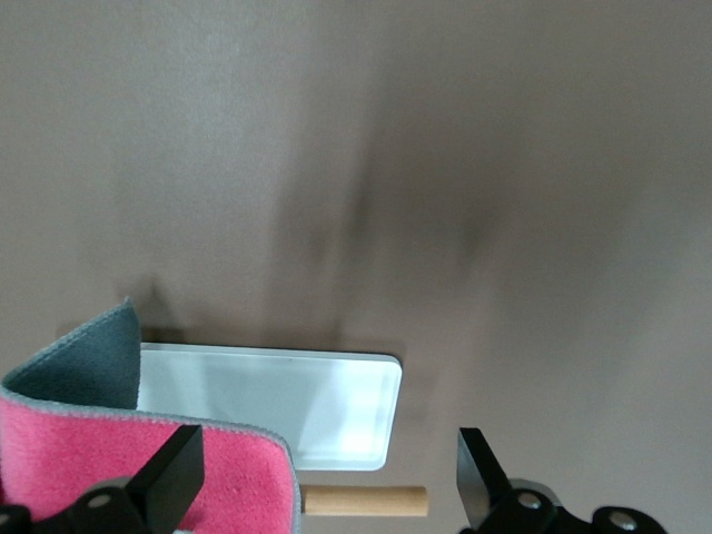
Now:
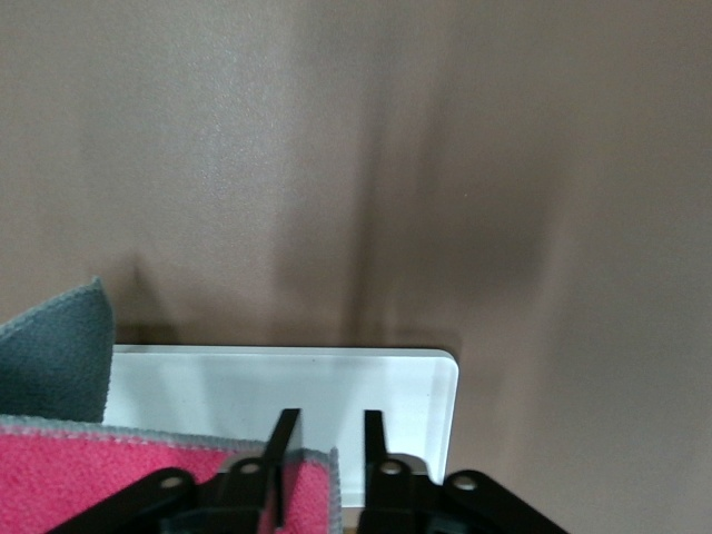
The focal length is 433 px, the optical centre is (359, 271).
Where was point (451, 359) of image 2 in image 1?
[396, 364]
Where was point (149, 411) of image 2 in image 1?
[158, 393]
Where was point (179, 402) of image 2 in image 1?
[183, 387]
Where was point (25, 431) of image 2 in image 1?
[95, 415]
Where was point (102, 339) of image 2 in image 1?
[135, 347]
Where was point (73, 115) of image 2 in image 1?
[110, 169]
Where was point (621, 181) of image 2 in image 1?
[532, 238]
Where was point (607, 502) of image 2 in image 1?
[513, 470]
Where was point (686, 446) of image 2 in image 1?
[573, 430]
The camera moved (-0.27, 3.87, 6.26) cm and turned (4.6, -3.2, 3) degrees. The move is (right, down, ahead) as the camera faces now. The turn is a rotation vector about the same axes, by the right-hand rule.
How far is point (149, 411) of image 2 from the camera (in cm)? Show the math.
Match in image 1: (158, 393)
Lens distortion: small
Corrected for the turn = (158, 393) rotated by (-4.6, 3.2, -3) degrees = (189, 438)
Disparity in x = 189 - 149 = 40 px
Pixels from centre = 189 - 359 = -170 px
Depth = (focal length * move right - pixels from centre * move ahead) / disparity = (433 * (-0.27) - (-170) * 6.26) / 40 = (-116.91 - (-1064.2)) / 40 = 947.29 / 40 = 23.7 cm
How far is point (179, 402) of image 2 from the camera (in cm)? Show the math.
Match in image 1: (183, 387)
Lens distortion: small
Corrected for the turn = (183, 387) rotated by (-4.6, 3.2, -3) degrees = (214, 431)
Disparity in x = 214 - 179 = 35 px
Pixels from centre = 214 - 359 = -145 px
Depth = (focal length * move right - pixels from centre * move ahead) / disparity = (433 * (-0.27) - (-145) * 6.26) / 35 = (-116.91 - (-907.7)) / 35 = 790.79 / 35 = 22.6 cm
